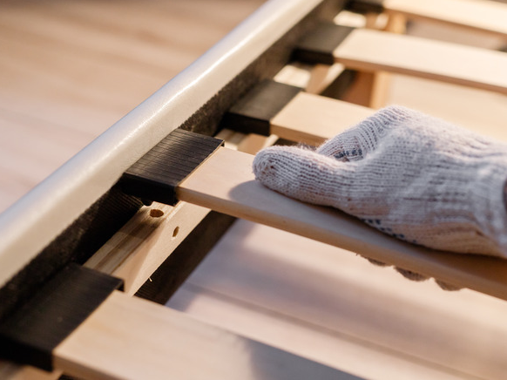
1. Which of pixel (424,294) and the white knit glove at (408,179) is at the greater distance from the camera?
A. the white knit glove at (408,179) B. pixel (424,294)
B.
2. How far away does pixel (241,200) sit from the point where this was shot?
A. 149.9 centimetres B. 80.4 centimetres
B.
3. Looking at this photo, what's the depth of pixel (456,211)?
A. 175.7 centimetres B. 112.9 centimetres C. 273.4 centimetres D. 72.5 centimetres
D.
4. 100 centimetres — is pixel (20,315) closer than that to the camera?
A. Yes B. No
A.
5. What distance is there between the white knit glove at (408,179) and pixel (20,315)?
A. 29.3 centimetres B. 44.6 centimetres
A.
